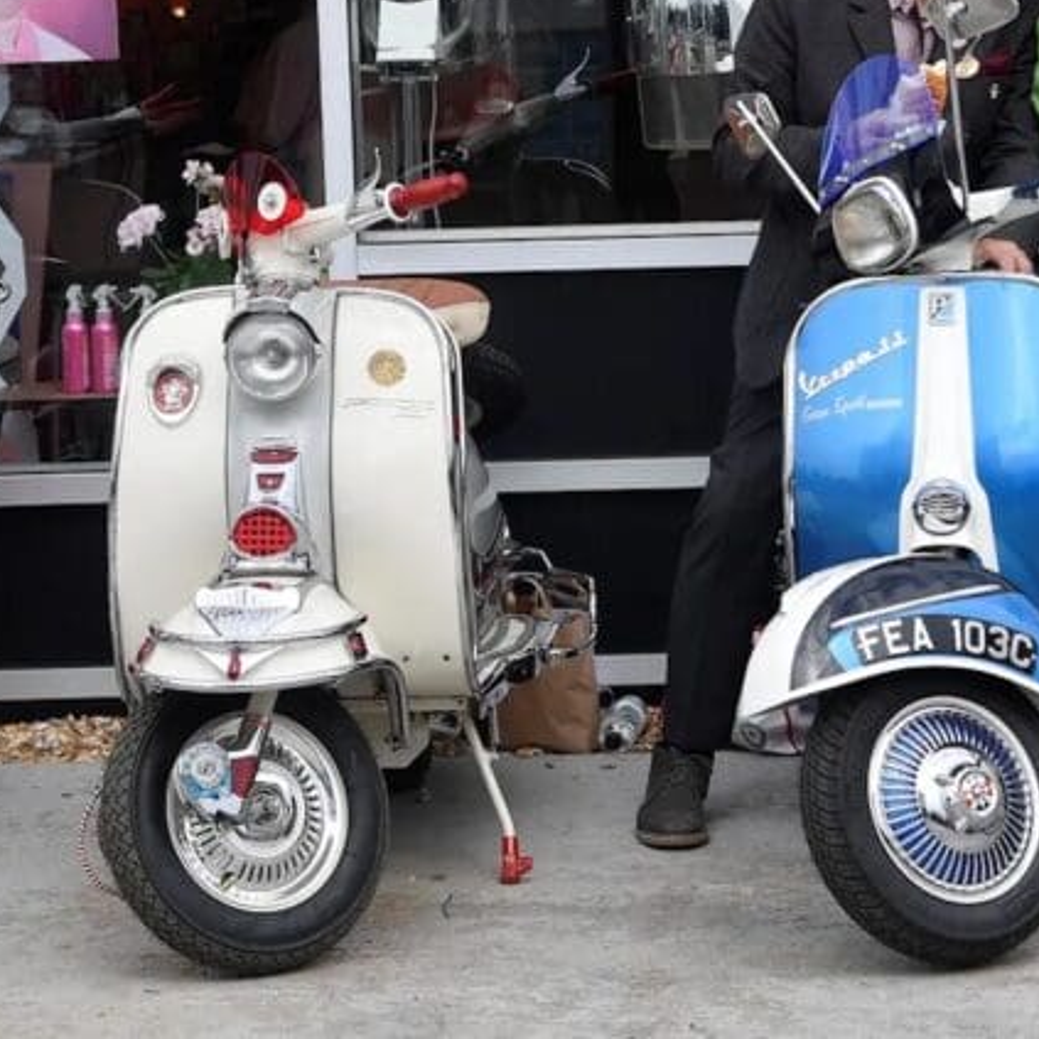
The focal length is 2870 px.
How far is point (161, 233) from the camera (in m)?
5.80
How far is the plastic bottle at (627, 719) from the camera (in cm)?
553.1
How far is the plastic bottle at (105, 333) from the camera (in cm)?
580.5
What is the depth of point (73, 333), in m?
5.82
